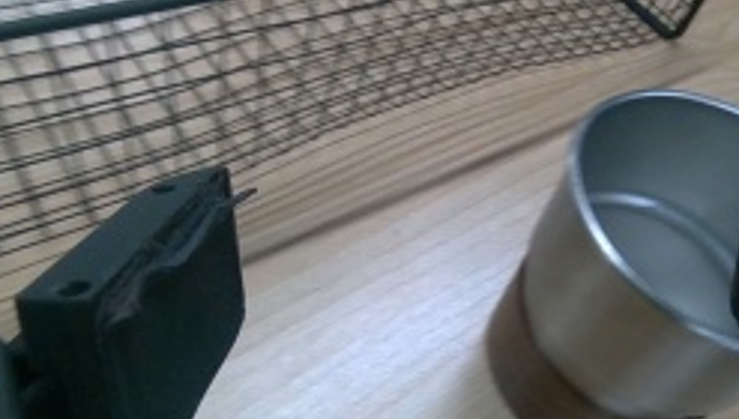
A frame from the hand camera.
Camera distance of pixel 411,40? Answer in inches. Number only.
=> 11.7
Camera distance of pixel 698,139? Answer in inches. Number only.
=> 6.9
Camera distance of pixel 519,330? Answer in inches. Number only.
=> 7.0
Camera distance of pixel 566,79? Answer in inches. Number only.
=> 11.8
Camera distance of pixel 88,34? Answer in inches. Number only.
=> 10.6
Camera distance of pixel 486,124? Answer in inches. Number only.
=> 10.7
